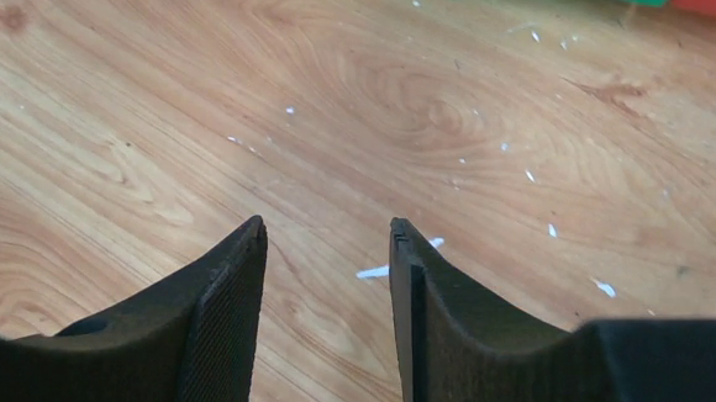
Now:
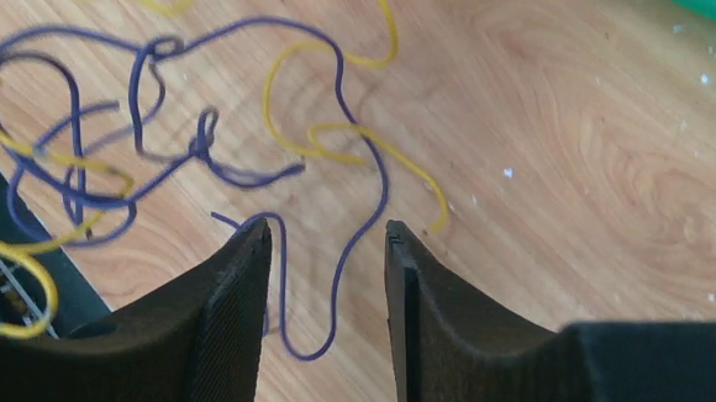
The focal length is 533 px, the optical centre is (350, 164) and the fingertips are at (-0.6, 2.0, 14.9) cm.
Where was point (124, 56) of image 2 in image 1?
out of view
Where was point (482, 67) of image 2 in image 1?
[254, 37]
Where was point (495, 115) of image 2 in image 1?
[271, 70]
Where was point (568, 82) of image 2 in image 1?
[319, 30]
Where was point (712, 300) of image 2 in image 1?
[464, 162]
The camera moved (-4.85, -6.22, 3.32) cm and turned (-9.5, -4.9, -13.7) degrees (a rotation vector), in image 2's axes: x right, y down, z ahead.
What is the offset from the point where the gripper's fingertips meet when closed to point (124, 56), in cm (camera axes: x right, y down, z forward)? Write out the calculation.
In image 1: out of view, so can't triangulate
Depth by eye ≈ 20.8 cm
Right of the camera = (x − centre x) × depth / focal length = (124 − 350) × 20.8 / 533 = -8.8 cm
Down from the camera = (y − centre y) × depth / focal length = (56 − 164) × 20.8 / 533 = -4.2 cm
From the fingertips = (right, down, depth) − fingertips = (-8.8, -4.2, 20.8) − (-0.6, 2.0, 14.9) = (-8.2, -6.2, 5.9) cm
Between the fingers? no
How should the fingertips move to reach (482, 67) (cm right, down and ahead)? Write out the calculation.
In image 1: (254, 37)
Lens distortion: small
With the camera's turn undone = (254, 37) rotated by (9.5, 4.9, 13.7) degrees = (341, -74)
Disparity in x = 341 − 482 = -141 px
Pixels from centre = 341 − 350 = -9 px
Depth = (focal length × move right − pixels from centre × move ahead) / disparity = (533 × (-4.85) − (-9) × 3.32) / (-141) = (-2585.05 − (-29.88)) / (-141) = -2555.17 / (-141) = 18.1 cm
Right of the camera = (x − centre x) × depth / focal length = (482 − 350) × 18.1 / 533 = 4.5 cm
Down from the camera = (y − centre y) × depth / focal length = (67 − 164) × 18.1 / 533 = -3.3 cm
From the fingertips = (right, down, depth) − fingertips = (4.5, -3.3, 18.1) − (-0.6, 2.0, 14.9) = (5.1, -5.3, 3.2) cm
Between the fingers? no
